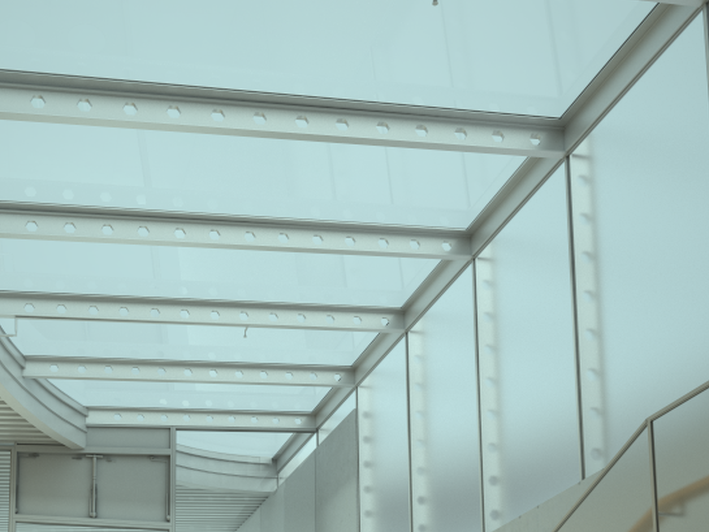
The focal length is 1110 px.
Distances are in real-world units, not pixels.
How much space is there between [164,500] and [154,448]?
69cm

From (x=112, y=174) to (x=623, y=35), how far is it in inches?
149

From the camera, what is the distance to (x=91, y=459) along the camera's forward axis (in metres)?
13.9

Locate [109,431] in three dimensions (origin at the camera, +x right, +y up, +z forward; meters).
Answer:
(-3.10, -1.98, 14.09)

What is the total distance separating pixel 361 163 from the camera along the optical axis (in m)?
9.37

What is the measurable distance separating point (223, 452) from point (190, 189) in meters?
5.76

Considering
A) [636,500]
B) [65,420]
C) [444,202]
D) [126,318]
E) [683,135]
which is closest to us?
[636,500]

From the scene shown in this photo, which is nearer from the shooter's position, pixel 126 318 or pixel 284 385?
pixel 126 318

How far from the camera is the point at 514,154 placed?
902 centimetres

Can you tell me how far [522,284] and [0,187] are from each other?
13.8 ft

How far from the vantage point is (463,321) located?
10.6 m

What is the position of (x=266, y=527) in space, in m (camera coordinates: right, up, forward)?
(-1.12, -3.24, 14.13)

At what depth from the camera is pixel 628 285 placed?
7.88 m

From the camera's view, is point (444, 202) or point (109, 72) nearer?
point (109, 72)

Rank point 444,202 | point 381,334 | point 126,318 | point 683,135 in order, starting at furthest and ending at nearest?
point 381,334, point 126,318, point 444,202, point 683,135

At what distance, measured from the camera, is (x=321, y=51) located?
8.04m

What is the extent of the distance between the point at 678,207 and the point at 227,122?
306cm

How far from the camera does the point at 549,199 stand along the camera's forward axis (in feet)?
30.4

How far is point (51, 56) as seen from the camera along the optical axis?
777 centimetres

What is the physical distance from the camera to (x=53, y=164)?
892 centimetres

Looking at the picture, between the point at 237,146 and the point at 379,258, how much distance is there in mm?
2382

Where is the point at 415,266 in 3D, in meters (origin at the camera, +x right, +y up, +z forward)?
(0.58, -0.02, 11.15)
